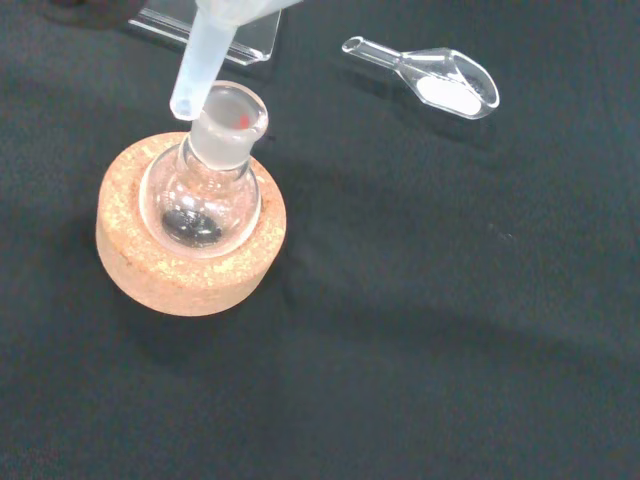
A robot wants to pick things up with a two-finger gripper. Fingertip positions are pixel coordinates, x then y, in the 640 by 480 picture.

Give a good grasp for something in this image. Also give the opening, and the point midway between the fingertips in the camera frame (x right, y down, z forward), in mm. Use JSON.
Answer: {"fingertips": [[416, 104], [424, 45]], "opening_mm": 57, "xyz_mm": [63, -107, 393]}

